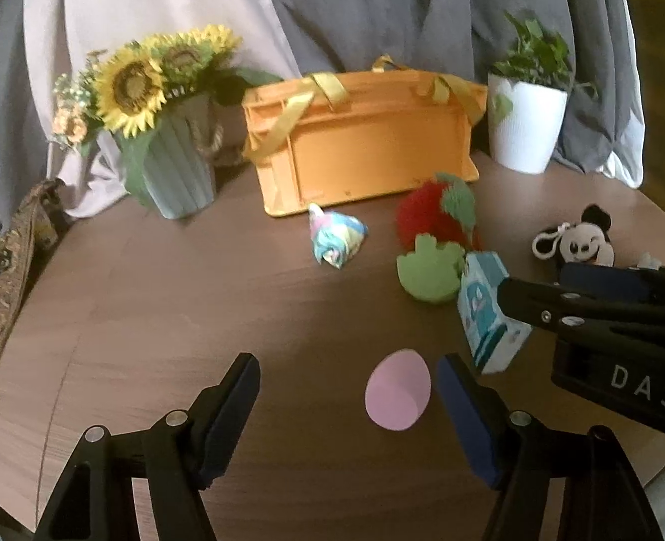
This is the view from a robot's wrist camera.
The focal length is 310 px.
Query: Looking at this photo, is the surface at (x=217, y=128) farther from the camera than the surface at (x=557, y=167)?
Result: No
Query: which one closer to camera, the surface at (x=308, y=448) or the surface at (x=173, y=129)?
Result: The surface at (x=308, y=448) is closer to the camera.
Query: Find the distance between the surface at (x=290, y=159) and the camera. Roughly is fine.
Result: It's about 308 mm away.
Query: Distance from camera: which is greater, the surface at (x=369, y=67) or the surface at (x=449, y=209)?
Result: I think the surface at (x=369, y=67).
Query: how far the surface at (x=449, y=209) from the surface at (x=290, y=159)
Roughly is fine.
Result: Roughly 170 mm.
Query: Not the pixel distance, the real one: how far is the surface at (x=369, y=67) from the surface at (x=217, y=128)? Roughly is fine.
Result: That's roughly 270 mm.
